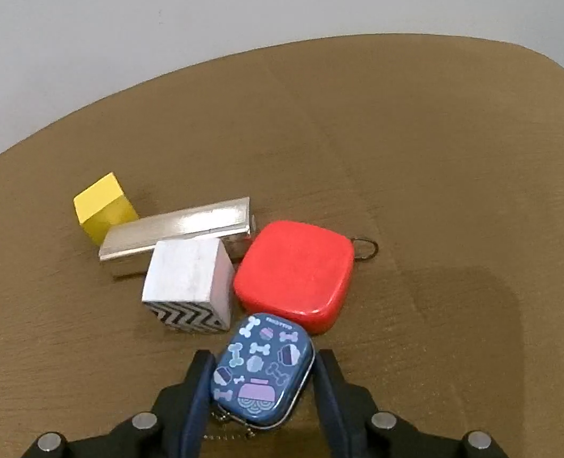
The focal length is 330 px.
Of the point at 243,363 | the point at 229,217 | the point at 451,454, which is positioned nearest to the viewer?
the point at 451,454

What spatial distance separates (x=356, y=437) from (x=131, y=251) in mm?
136

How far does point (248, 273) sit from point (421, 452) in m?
0.099

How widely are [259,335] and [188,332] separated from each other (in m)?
0.048

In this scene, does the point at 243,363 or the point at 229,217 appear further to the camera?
the point at 229,217

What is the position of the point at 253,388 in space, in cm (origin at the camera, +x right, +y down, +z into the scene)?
(-0.9, 5.1, 9.7)

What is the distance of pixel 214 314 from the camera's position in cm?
12.8

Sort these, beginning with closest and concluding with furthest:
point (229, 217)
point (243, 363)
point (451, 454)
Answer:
point (451, 454) → point (243, 363) → point (229, 217)

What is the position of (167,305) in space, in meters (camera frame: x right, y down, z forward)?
(-0.046, 0.030, 0.125)

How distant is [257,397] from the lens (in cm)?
9.6

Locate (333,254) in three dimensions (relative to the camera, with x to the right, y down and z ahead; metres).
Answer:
(0.022, 0.011, 0.140)

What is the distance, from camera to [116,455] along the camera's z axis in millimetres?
53

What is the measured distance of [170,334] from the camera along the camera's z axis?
5.55 inches

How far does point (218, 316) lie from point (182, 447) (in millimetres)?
68

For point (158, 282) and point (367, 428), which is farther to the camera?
point (158, 282)

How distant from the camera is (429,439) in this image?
6.5cm

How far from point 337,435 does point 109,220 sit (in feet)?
0.524

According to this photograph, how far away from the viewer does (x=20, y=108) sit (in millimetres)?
396

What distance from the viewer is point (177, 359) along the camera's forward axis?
0.436ft

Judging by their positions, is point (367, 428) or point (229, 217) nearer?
point (367, 428)

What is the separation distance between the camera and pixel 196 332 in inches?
5.55

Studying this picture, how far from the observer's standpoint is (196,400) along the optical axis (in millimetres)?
83
